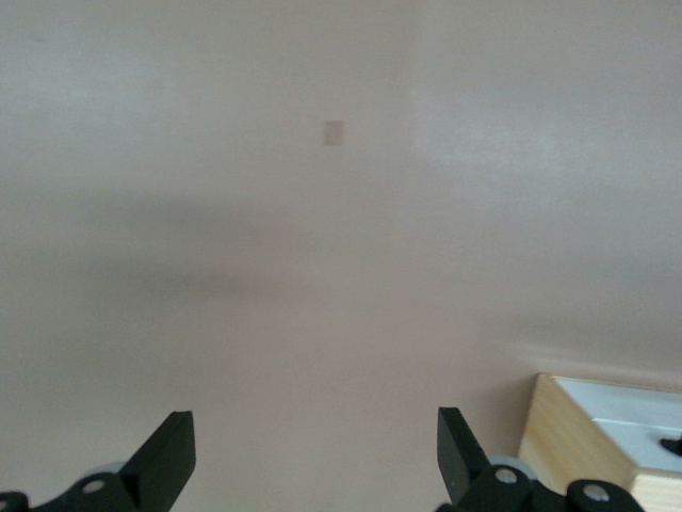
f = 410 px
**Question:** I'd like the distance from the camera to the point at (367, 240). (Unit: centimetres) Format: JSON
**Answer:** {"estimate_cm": 54.3}

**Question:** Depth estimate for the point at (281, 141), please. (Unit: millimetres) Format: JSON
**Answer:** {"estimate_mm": 512}

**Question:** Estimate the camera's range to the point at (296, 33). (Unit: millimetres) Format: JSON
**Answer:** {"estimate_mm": 482}

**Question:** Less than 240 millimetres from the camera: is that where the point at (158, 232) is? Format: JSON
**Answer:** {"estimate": false}

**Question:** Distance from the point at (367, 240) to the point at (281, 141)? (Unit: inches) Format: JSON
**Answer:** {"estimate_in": 6.5}

